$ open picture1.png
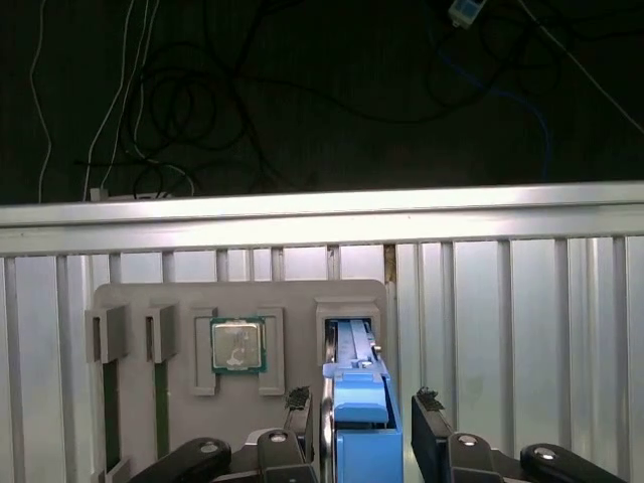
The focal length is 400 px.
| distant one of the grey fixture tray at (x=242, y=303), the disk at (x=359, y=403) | the grey fixture tray |
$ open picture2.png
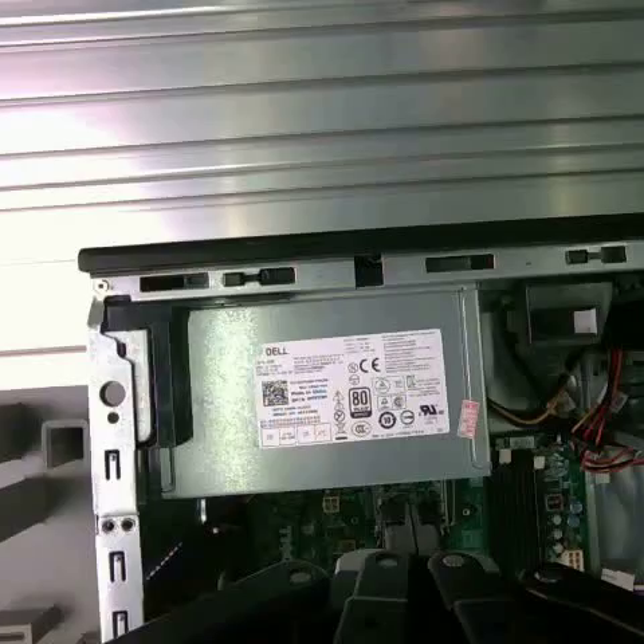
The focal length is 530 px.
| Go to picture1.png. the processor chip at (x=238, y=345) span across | 3.7 cm |
